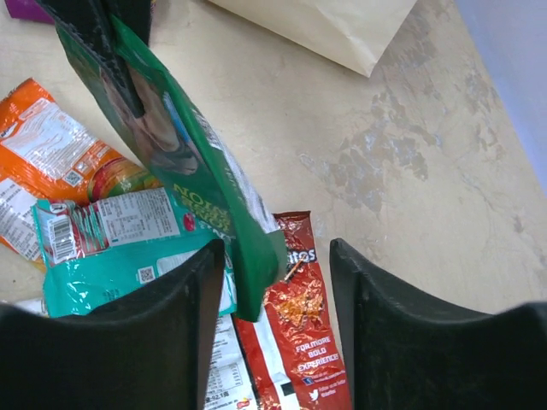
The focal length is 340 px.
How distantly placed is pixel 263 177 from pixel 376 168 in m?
0.14

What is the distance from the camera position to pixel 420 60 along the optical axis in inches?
18.50

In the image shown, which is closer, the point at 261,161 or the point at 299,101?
the point at 261,161

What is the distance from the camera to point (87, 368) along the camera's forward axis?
0.154 feet

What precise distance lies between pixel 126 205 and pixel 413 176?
334 millimetres

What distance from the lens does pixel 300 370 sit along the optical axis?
29.8 centimetres

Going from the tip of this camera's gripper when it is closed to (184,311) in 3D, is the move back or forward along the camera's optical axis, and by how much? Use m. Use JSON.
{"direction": "back", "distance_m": 0.068}

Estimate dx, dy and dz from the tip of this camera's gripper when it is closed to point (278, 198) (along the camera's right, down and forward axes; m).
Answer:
(0.000, -0.028, 0.223)

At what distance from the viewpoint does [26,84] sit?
0.984 feet

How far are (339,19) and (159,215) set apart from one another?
0.28m

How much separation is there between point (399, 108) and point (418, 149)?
0.201 ft

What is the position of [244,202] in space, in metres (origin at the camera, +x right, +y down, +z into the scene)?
(-0.013, -0.002, 0.125)

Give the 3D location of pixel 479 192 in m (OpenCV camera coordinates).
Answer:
(0.269, -0.022, 0.447)

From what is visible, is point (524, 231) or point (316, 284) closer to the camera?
point (316, 284)

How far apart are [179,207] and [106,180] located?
0.07 meters

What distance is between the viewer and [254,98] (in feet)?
1.28

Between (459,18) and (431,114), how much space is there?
0.615ft

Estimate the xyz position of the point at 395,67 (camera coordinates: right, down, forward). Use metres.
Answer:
(0.159, -0.193, 0.455)

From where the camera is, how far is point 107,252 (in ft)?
0.86

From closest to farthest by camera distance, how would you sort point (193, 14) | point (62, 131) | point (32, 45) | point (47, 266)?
point (47, 266), point (62, 131), point (32, 45), point (193, 14)

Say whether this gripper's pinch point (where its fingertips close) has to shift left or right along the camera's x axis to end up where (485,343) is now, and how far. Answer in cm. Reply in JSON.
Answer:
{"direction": "right", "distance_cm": 2.6}

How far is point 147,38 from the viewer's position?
0.417ft

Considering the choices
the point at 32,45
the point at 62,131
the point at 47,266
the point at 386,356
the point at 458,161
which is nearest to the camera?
the point at 386,356

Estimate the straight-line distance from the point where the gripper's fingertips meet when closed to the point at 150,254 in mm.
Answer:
169

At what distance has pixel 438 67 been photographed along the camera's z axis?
47.6 cm

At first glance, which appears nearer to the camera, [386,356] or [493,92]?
[386,356]

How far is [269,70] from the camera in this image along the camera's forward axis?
40.5 cm
